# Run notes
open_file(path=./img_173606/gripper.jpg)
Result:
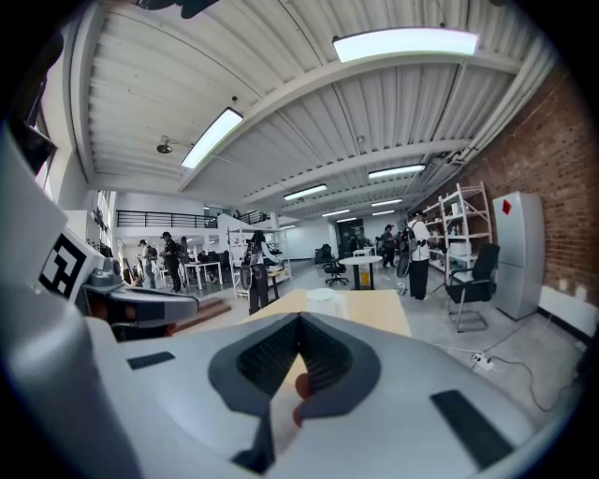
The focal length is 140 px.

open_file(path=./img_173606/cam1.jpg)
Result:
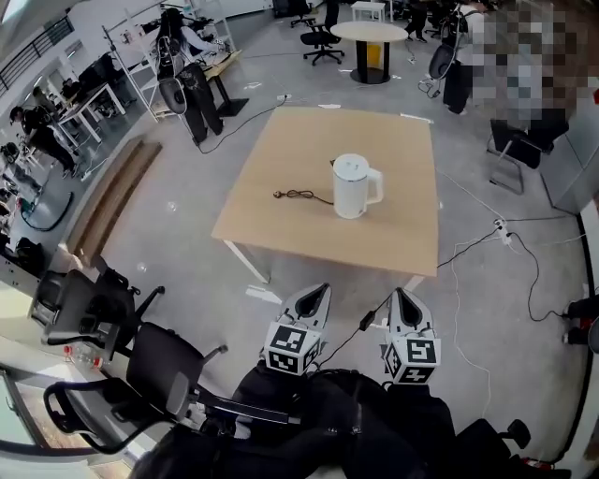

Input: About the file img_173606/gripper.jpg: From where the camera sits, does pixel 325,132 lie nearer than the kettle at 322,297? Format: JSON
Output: {"answer": false}
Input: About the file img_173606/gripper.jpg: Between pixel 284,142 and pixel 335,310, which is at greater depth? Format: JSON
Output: {"answer": "pixel 284,142"}
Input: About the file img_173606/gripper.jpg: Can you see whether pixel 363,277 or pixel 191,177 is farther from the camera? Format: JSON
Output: {"answer": "pixel 363,277"}
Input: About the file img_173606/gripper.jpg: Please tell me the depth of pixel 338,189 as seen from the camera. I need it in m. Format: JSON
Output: {"answer_m": 4.4}
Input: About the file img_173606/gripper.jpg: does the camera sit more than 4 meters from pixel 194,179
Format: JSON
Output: {"answer": false}
